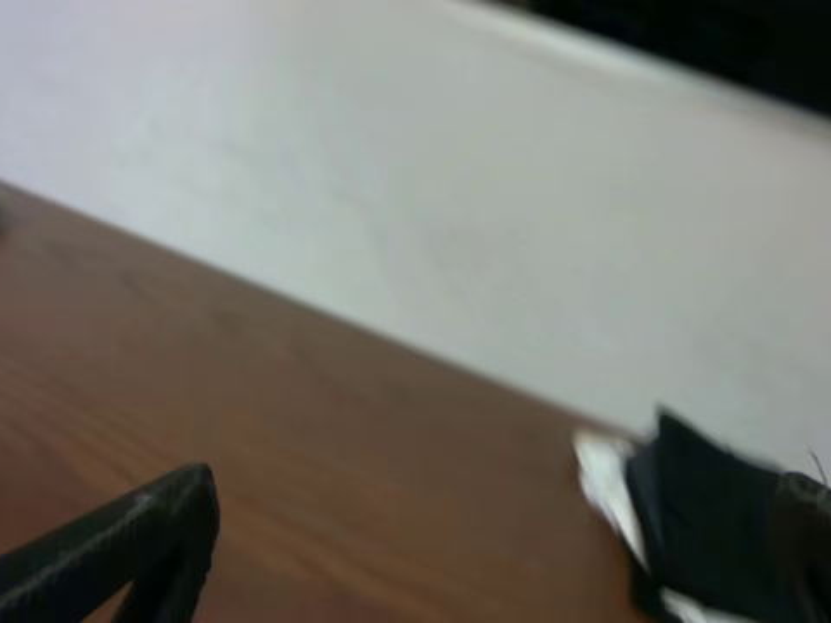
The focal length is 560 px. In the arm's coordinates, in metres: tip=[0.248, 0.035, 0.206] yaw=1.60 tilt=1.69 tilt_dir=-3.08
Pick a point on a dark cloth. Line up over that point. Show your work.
Dark cloth: pixel (705, 518)
Spot straight below the gripper: below the image
Offset right in the image ≈ 0.204 m
Offset up in the image ≈ 0.269 m
Image right, in the arm's axes = (cos(yaw), sin(yaw)) = (cos(1.60), sin(1.60)) = (-0.029, 1.000)
Image up, in the arm's axes = (-sin(yaw), cos(yaw)) = (-1.000, -0.029)
Move = offset right * image right + offset up * image up = 0.204 * (-0.029, 1.000) + 0.269 * (-1.000, -0.029) = (-0.275, 0.196) m
Target = tip + move = (0.248, 0.035) + (-0.275, 0.196) = (-0.027, 0.231) m
Length of the move = sqrt((-0.275)^2 + 0.196^2) = 0.338 m
Already lined up (within 0.02 m)? 0.338 >= 0.02, so no
